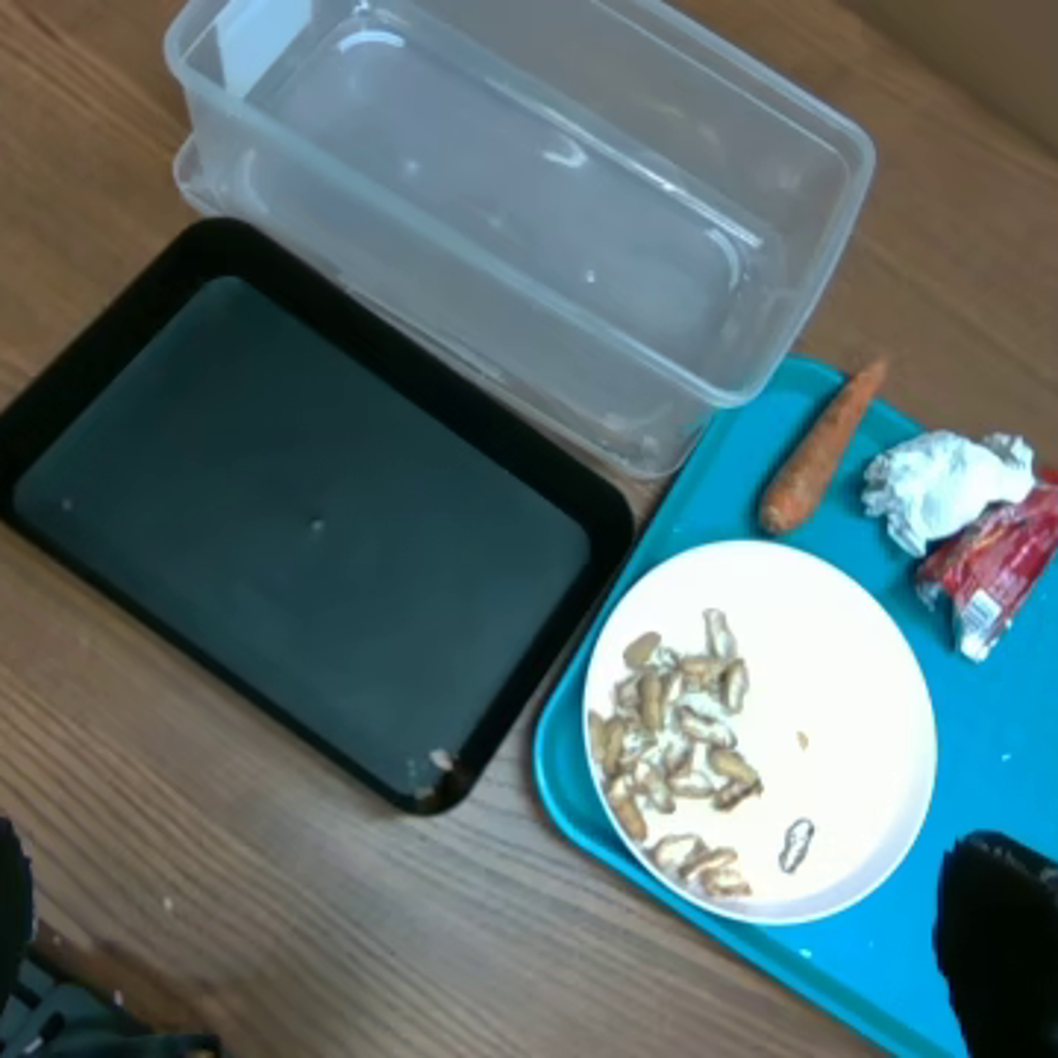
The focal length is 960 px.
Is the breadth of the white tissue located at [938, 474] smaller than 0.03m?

no

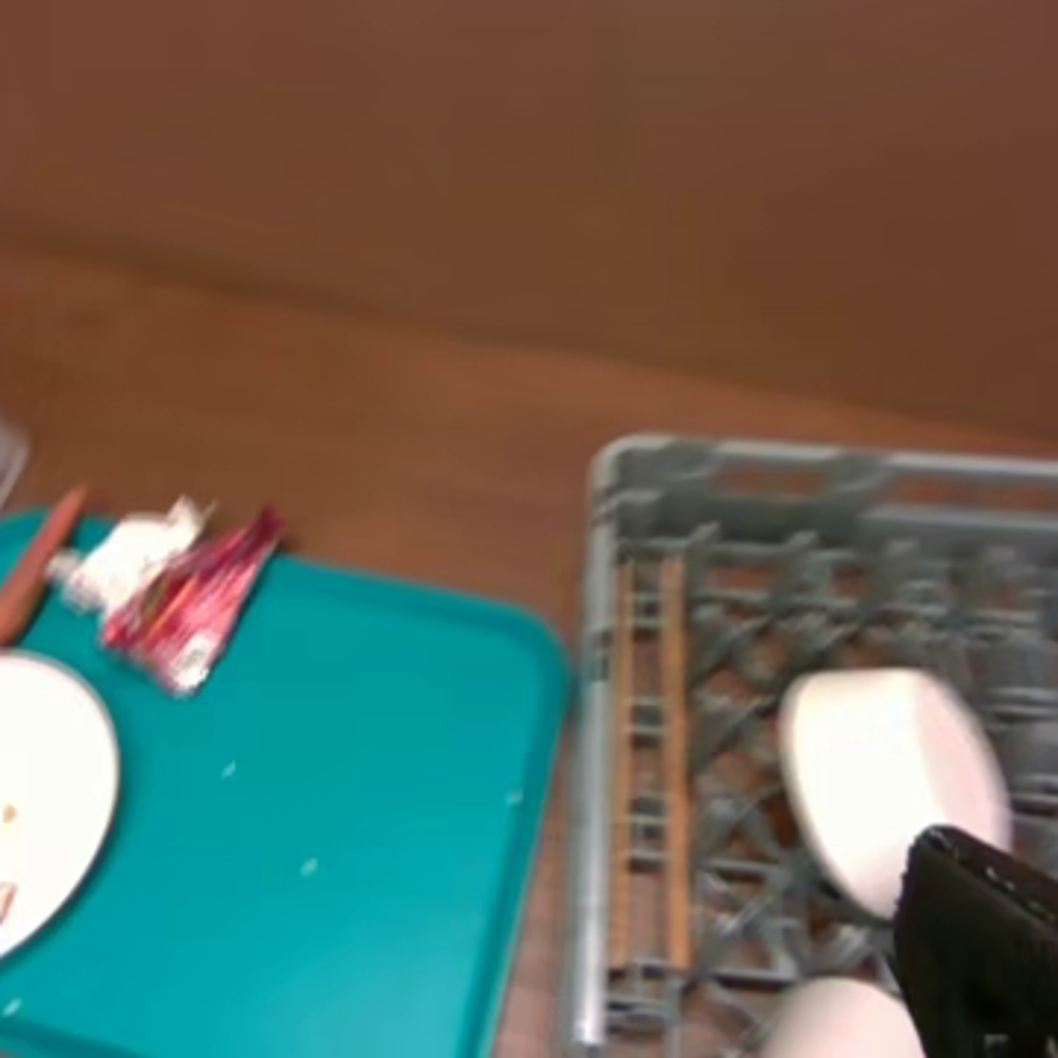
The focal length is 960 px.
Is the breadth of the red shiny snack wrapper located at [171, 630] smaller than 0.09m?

yes

